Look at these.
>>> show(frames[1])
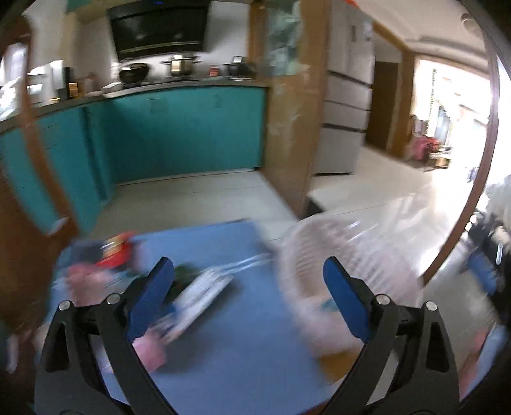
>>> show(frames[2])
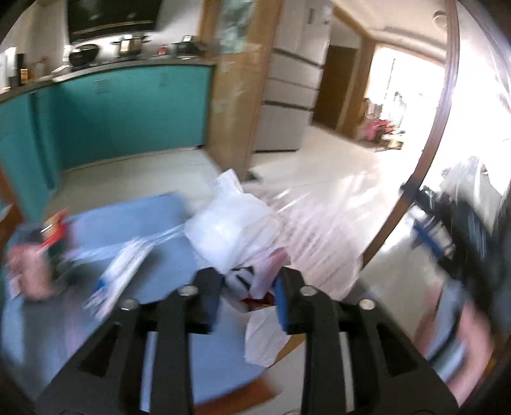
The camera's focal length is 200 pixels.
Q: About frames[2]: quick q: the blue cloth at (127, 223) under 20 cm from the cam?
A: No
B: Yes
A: A
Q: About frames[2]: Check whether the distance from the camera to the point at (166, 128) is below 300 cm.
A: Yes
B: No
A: A
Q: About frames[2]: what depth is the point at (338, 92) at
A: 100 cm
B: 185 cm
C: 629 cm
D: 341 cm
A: D
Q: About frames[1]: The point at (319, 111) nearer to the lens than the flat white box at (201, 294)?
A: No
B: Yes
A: A
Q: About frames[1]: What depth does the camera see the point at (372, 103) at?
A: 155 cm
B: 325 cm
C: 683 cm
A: B
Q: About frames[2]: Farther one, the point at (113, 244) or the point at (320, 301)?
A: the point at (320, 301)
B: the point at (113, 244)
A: B
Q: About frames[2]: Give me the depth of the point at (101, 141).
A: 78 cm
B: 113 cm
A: B
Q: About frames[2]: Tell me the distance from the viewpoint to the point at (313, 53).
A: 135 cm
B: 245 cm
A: A
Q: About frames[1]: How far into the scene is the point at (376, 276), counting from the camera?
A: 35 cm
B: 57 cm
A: A
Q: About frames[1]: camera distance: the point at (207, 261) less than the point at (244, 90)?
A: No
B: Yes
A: B
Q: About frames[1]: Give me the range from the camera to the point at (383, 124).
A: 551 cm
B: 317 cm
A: B
